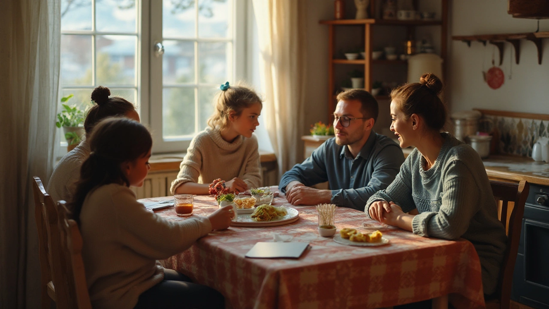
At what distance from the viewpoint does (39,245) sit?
2.33m

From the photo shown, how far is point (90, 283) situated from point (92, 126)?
0.82 m

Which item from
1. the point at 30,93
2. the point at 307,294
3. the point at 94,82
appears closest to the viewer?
the point at 307,294

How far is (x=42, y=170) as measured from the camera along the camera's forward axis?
321 cm

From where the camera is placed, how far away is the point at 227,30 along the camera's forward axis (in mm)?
4305

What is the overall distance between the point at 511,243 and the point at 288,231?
2.67 ft

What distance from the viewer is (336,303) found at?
1688 mm

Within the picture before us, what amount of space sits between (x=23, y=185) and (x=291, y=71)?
201cm

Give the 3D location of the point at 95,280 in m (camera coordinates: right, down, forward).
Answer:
(-0.57, 0.40, 1.79)

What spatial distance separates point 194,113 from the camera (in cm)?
421

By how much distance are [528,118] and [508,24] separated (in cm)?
66

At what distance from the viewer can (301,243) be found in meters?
1.82

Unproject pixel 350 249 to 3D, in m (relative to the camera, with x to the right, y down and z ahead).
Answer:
(0.24, 0.30, 1.79)

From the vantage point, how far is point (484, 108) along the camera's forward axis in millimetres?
4074

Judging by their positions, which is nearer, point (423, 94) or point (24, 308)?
point (423, 94)

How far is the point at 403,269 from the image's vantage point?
1.78 metres

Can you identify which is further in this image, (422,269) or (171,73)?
(171,73)

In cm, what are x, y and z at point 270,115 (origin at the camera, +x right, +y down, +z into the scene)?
(-3, -29, 417)

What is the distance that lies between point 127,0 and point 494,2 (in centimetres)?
254

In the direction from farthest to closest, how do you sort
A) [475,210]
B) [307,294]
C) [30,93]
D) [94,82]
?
[94,82]
[30,93]
[475,210]
[307,294]

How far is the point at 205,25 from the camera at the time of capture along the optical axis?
418cm

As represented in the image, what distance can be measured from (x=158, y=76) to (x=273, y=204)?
1836 mm

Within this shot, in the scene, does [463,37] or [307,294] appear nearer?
[307,294]
